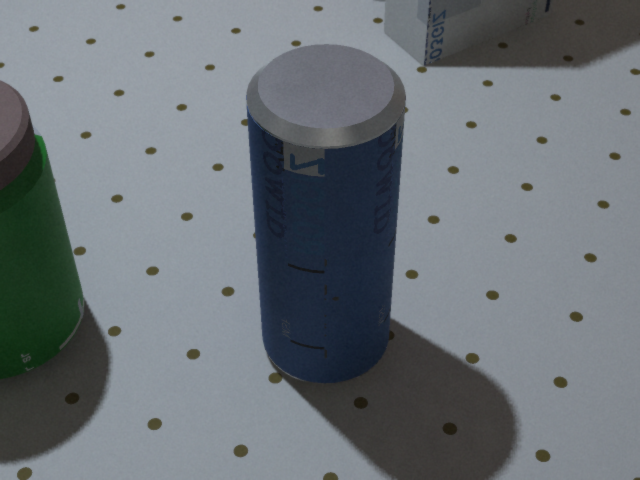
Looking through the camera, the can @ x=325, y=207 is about 34.7 centimetres away.
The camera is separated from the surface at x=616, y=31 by 59.4 centimetres.
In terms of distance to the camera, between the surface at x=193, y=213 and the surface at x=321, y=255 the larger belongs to the surface at x=193, y=213.
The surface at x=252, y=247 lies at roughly 47.7 centimetres from the camera.
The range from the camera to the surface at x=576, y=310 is 45.0 centimetres.
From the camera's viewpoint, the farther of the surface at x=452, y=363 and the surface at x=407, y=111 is the surface at x=407, y=111.
